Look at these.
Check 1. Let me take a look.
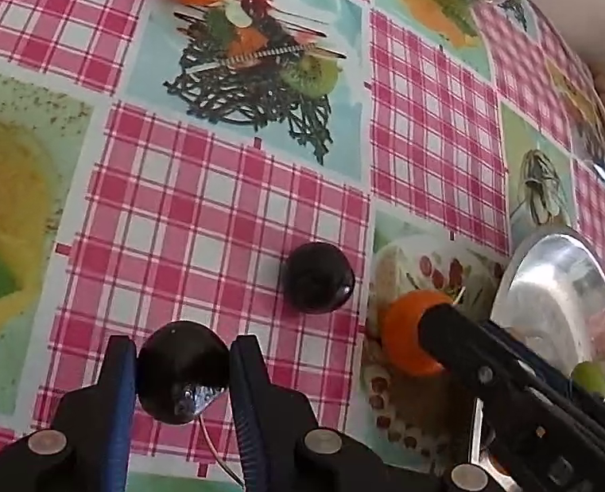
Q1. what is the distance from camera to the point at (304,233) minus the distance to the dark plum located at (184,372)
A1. ~0.089m

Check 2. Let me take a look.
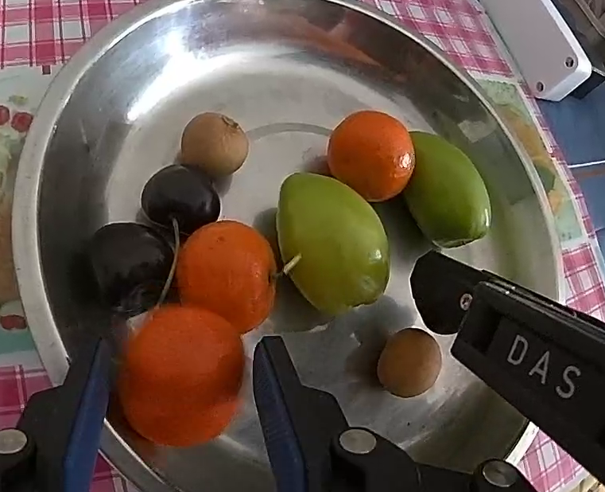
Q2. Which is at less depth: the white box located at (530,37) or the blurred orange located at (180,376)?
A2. the blurred orange

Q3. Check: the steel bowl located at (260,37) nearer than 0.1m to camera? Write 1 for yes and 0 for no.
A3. 0

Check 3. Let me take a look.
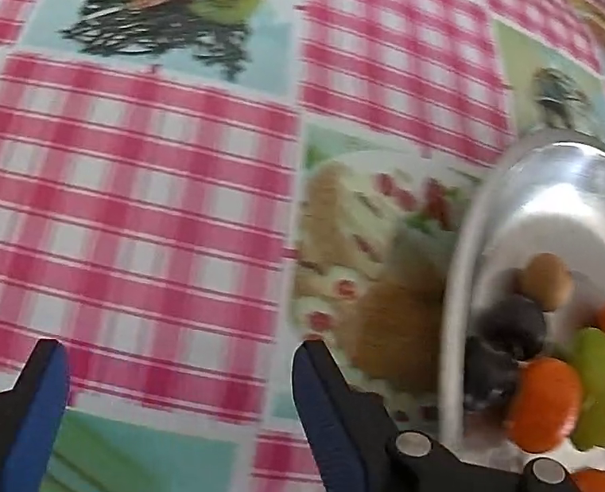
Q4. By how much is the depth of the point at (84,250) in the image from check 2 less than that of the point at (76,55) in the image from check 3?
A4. 0.023m

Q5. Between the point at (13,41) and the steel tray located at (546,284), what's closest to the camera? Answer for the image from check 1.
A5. the point at (13,41)

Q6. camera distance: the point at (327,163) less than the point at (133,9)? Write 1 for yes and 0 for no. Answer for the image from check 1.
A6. 0

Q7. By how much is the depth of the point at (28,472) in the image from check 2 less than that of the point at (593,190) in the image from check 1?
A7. 0.350m

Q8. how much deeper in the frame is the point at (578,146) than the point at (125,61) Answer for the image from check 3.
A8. ~0.036m

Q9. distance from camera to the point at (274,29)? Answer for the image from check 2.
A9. ~0.214m

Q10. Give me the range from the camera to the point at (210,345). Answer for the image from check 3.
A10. ~0.156m

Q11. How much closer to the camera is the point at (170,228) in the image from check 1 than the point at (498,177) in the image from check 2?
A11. 0.068m

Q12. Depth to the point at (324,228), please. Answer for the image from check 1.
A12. ~0.210m

